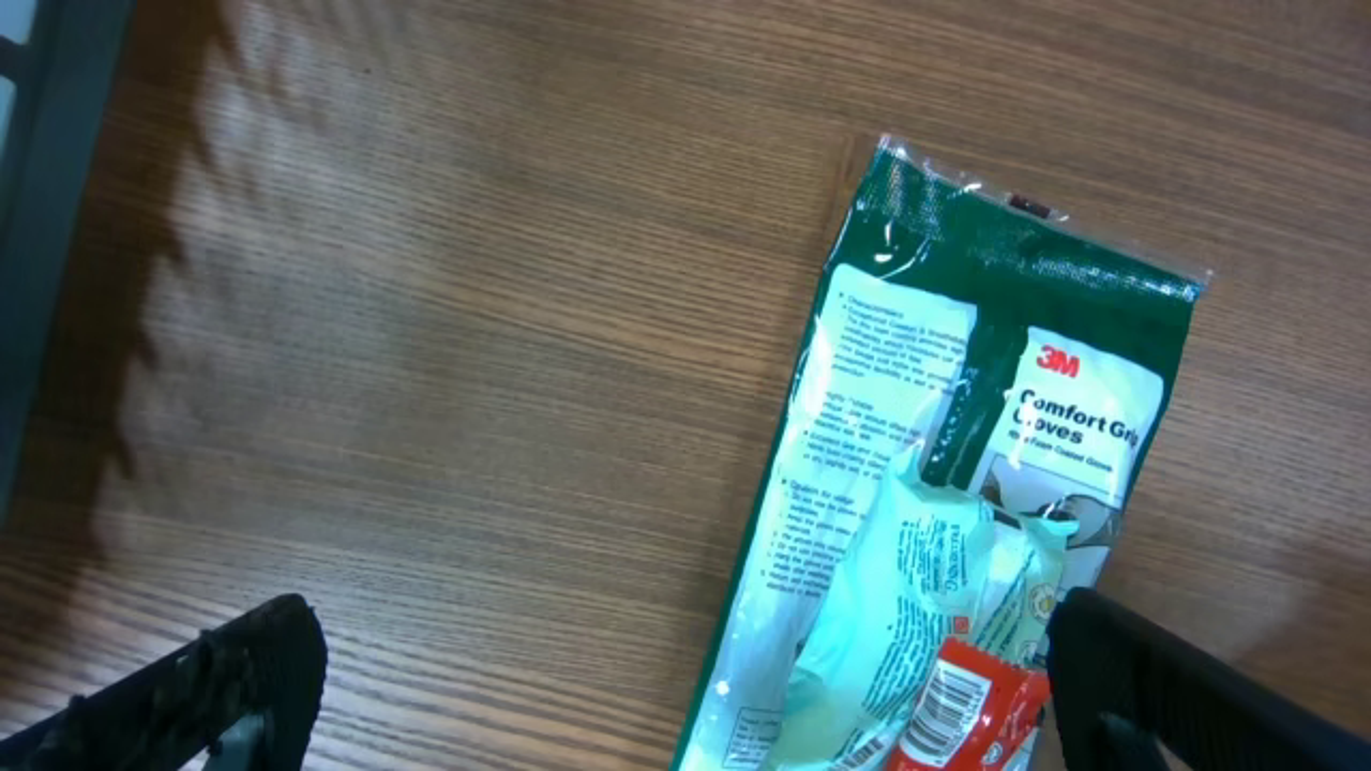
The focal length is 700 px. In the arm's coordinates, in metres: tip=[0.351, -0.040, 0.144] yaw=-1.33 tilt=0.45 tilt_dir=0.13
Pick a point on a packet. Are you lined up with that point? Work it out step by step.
Packet: at (977, 307)
Going straight down, the gripper lands at: (660, 478)
Gap right in the picture ~ 0.110 m
Gap up in the picture ~ 0.062 m
Picture right, in the arm's axes = (cos(yaw), sin(yaw)) = (cos(-1.33), sin(-1.33)) = (0.238, -0.971)
Picture up, in the arm's axes = (-sin(yaw), cos(yaw)) = (0.971, 0.238)
Move = gap right * picture right + gap up * picture up = 0.110 * (0.238, -0.971) + 0.062 * (0.971, 0.238) = (0.086, -0.092) m
Goal = tip + move = (0.351, -0.040) + (0.086, -0.092) = (0.437, -0.132) m
Length of the move = sqrt(0.086**2 + (-0.092)**2) = 0.126 m
Lined up (within 0.02 m)? 0.126 >= 0.02, so no
